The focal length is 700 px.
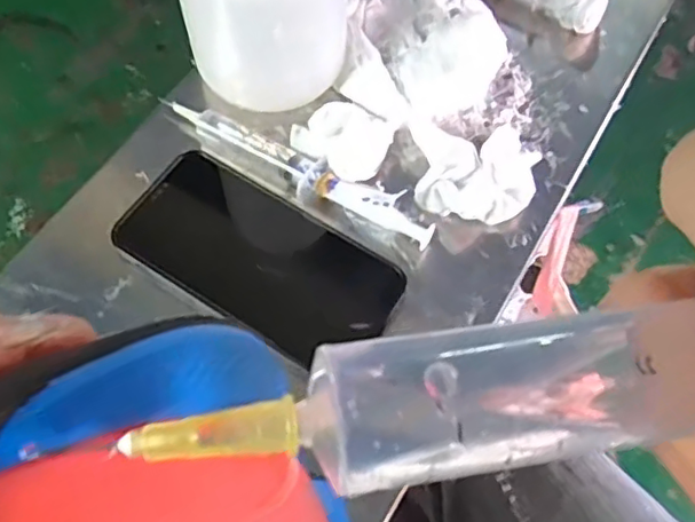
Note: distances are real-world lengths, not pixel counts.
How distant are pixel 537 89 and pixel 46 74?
0.323 meters

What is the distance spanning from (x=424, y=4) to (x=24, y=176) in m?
0.264

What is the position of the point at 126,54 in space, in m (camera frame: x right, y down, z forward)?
(-0.151, -0.142, 0.480)

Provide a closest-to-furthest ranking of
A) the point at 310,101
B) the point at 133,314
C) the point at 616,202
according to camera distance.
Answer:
1. the point at 133,314
2. the point at 310,101
3. the point at 616,202

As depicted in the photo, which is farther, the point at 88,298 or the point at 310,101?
the point at 310,101

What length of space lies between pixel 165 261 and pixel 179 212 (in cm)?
3.1

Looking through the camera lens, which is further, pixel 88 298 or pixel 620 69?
pixel 620 69

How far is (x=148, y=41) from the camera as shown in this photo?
485mm

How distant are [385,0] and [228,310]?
0.213 metres

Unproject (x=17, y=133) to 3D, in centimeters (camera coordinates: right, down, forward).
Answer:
(-20.9, -8.1, 44.5)

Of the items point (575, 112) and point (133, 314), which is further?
point (575, 112)

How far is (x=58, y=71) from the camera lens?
47.2 cm

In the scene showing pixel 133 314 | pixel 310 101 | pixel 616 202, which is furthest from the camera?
pixel 616 202

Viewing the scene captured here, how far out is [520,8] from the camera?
45.8 cm

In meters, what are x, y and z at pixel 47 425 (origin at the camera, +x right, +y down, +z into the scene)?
(-0.034, 0.019, 0.080)

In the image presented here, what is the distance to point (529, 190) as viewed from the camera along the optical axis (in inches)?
15.51

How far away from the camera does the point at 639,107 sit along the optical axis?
135.5 centimetres

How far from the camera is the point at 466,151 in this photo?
39.0cm

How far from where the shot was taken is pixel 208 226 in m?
0.376

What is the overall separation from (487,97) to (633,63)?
0.101 m

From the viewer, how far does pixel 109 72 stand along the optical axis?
0.475m

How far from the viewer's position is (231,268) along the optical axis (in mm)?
366

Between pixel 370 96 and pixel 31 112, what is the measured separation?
222mm
